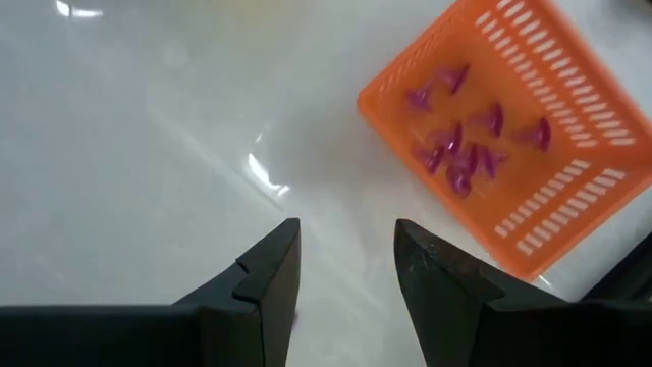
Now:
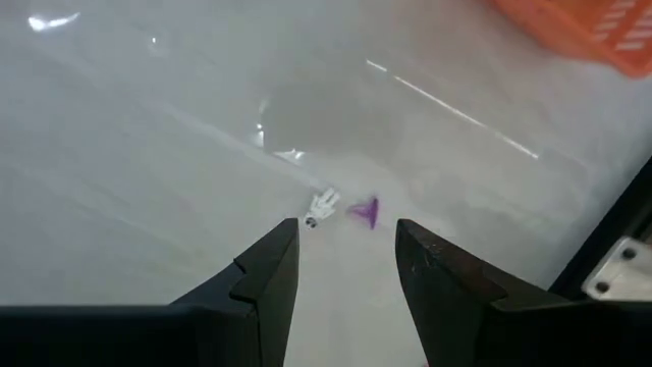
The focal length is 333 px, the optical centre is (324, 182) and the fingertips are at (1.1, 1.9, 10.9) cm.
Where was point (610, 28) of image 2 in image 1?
[513, 226]
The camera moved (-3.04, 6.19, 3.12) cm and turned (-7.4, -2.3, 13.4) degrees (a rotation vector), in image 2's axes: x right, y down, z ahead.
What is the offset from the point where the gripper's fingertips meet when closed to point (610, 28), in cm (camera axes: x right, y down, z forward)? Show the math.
In image 1: (513, 226)
Lens distortion: small
With the camera's turn undone = (513, 226) rotated by (7.4, 2.3, -13.4) degrees = (531, 136)
Parallax in y = 136 − 28 = 108 px
Pixels from centre = 136 − 182 = -46 px
Depth = (focal length × move down − pixels from centre × move ahead) ÷ parallax = (333 × 6.19 − (-46) × 3.12) ÷ 108 = (2061.27 − (-143.52)) ÷ 108 = 2204.79 ÷ 108 = 20.4 cm
Right of the camera ≈ 17.8 cm
Down from the camera ≈ -9.6 cm
Offset = (right, down, depth) − fingertips = (17.8, -9.6, 20.4) − (1.1, 1.9, 10.9) = (16.7, -11.5, 9.5) cm
Would closing now pinch that exact spot? no
